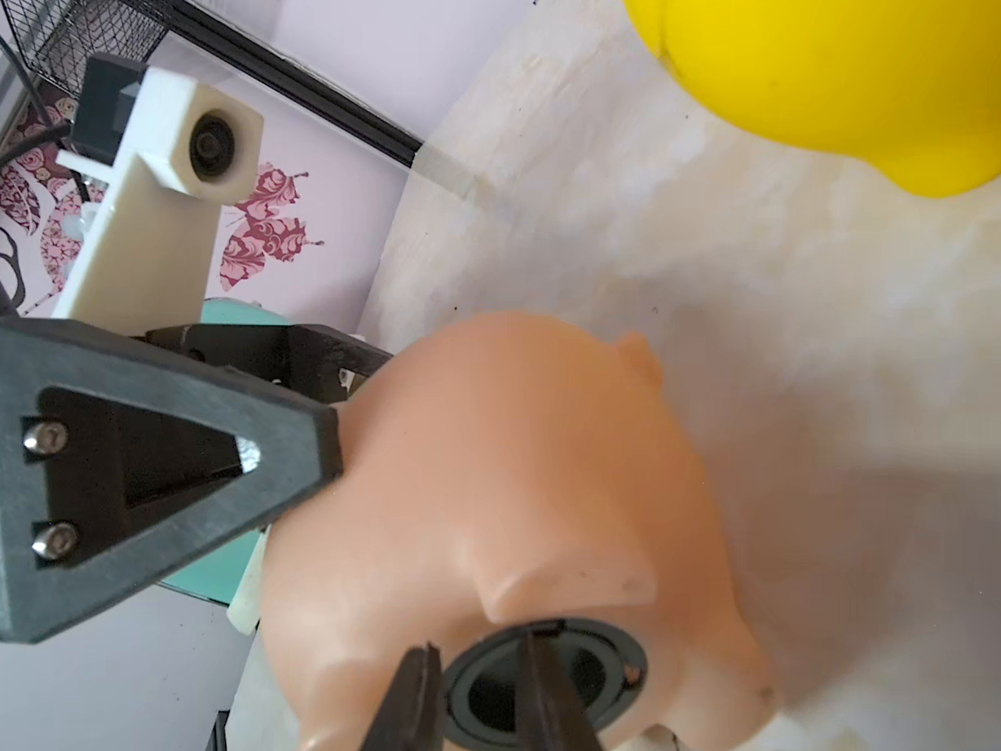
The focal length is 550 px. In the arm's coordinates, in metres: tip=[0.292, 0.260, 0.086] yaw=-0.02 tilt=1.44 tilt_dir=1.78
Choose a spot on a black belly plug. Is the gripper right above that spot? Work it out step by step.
Black belly plug: at (619, 681)
Spot straight below the gripper: (599, 709)
Error right in the picture: about 0.007 m
Error up in the picture: about 0.003 m
Picture right, in the arm's axes = (cos(yaw), sin(yaw)) = (cos(-0.02), sin(-0.02)) = (1.000, -0.020)
Picture up, in the arm's axes = (-sin(yaw), cos(yaw)) = (0.020, 1.000)
Move = error right * picture right + error up * picture up = 0.007 * (1.000, -0.020) + 0.003 * (0.020, 1.000) = (0.007, 0.003) m
Target = tip + move = (0.292, 0.260) + (0.007, 0.003) = (0.299, 0.263) m
Length of the move = sqrt(0.007^2 + 0.003^2) = 0.008 m
Lined up (within 0.02 m)? 0.008 < 0.02, so yes
